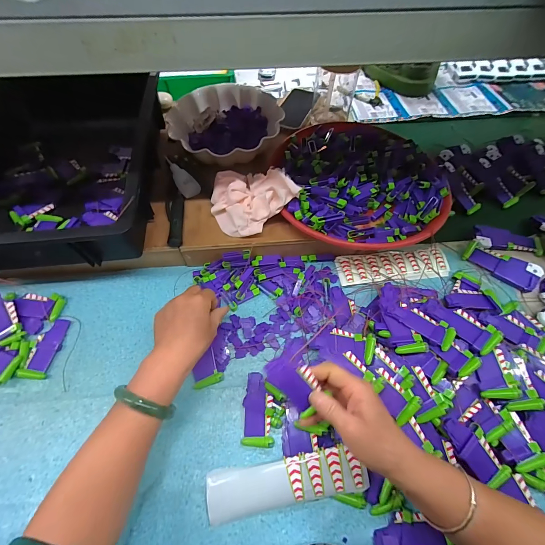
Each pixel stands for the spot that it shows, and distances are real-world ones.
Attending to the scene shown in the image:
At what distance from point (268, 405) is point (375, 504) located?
0.168 meters

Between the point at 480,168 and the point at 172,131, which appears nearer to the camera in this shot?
the point at 172,131

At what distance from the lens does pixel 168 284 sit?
0.487 meters

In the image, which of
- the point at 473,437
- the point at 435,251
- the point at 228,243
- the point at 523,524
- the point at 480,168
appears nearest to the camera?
the point at 523,524

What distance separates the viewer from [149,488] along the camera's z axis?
350mm

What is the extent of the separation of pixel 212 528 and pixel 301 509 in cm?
10.8

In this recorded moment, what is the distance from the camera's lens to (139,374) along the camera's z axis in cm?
32.0

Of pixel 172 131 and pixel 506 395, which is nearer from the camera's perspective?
pixel 506 395

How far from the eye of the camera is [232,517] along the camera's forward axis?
1.099ft

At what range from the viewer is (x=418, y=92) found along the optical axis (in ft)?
2.686

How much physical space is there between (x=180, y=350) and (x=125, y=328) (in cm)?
17.3

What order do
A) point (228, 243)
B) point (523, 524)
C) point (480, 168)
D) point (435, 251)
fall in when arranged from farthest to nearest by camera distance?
point (480, 168) → point (435, 251) → point (228, 243) → point (523, 524)

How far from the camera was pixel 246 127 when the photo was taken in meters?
0.561

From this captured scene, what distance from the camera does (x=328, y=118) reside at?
0.607 metres

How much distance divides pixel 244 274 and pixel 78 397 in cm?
29.8

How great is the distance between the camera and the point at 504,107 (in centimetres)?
77.7

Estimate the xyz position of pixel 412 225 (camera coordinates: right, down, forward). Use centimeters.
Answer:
(23.5, -7.8, 46.6)

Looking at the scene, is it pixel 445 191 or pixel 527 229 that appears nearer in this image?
pixel 445 191

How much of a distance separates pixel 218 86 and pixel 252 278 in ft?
1.414

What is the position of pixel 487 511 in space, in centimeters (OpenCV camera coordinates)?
(19.9, 22.1, 25.8)

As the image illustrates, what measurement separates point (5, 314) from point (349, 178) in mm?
594

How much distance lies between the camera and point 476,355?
0.377 metres

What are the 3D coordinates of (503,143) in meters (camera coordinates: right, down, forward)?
(0.548, -0.305, 0.661)
